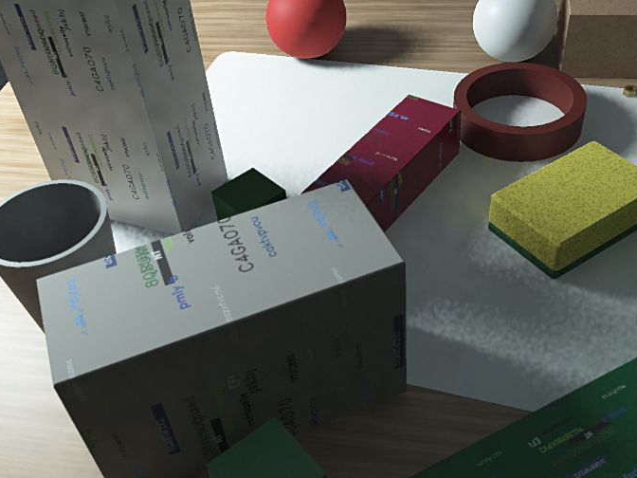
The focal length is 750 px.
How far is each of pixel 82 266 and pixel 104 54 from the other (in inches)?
5.35

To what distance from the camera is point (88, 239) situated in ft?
1.243

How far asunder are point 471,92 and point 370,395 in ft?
0.924

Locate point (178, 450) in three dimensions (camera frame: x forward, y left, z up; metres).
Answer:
(0.357, 0.067, -0.101)

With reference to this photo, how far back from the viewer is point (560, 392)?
393 millimetres

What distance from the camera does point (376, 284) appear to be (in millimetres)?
334

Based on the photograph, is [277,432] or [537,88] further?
[537,88]

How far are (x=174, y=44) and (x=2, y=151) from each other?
23.2cm

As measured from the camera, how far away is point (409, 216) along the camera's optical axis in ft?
1.643

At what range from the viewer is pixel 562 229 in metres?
0.437

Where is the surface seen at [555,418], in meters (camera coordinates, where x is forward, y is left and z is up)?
(0.339, -0.107, -0.081)

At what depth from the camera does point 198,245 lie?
0.351m

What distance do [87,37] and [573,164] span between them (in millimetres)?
305

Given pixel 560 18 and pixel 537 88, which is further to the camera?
pixel 560 18

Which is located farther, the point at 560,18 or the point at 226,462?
the point at 560,18

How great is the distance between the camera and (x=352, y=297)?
0.334m

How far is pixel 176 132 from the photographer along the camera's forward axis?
0.470 metres
